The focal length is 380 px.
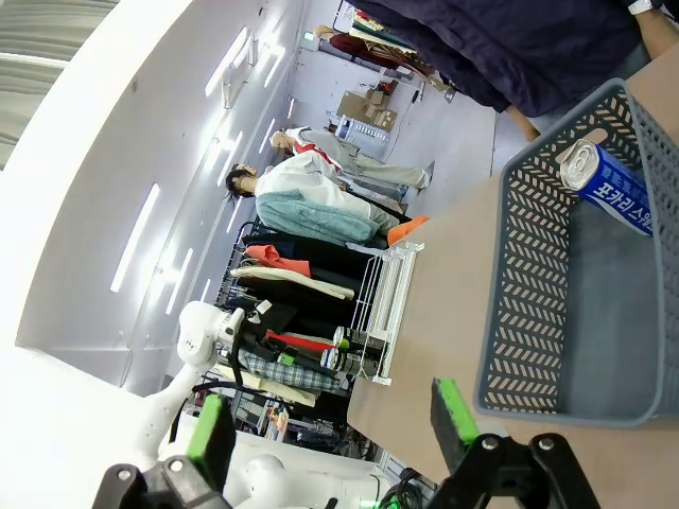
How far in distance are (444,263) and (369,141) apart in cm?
473.3

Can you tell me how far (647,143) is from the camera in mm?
236

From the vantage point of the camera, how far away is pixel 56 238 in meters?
1.95

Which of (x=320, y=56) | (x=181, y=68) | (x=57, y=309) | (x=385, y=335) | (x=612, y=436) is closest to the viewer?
(x=612, y=436)

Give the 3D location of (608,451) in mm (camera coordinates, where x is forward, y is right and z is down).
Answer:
(287, 272, 192)

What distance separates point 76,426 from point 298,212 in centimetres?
164.6

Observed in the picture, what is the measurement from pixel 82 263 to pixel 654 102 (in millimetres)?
2973

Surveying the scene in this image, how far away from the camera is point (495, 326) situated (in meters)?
0.39

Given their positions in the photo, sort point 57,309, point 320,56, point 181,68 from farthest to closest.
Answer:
point 320,56 → point 181,68 → point 57,309

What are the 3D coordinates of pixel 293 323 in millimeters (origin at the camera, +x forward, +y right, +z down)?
(1917, -237, 313)

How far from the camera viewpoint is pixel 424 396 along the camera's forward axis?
720 millimetres

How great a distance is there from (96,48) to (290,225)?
1852 millimetres

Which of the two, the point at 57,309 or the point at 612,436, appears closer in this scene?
the point at 612,436

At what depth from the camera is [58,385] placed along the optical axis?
1.55 metres

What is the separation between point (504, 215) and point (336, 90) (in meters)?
5.42

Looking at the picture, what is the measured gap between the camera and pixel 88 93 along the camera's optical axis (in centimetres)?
191.8

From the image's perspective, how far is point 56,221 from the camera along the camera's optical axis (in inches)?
75.02

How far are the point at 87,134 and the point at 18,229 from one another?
2.364ft

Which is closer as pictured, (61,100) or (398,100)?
(61,100)

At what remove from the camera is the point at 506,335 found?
1.292ft

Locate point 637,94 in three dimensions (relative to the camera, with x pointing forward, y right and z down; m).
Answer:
(0.370, 0.401, -0.226)

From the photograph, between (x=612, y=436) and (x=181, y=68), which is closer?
(x=612, y=436)

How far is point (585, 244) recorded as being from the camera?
42.9 cm
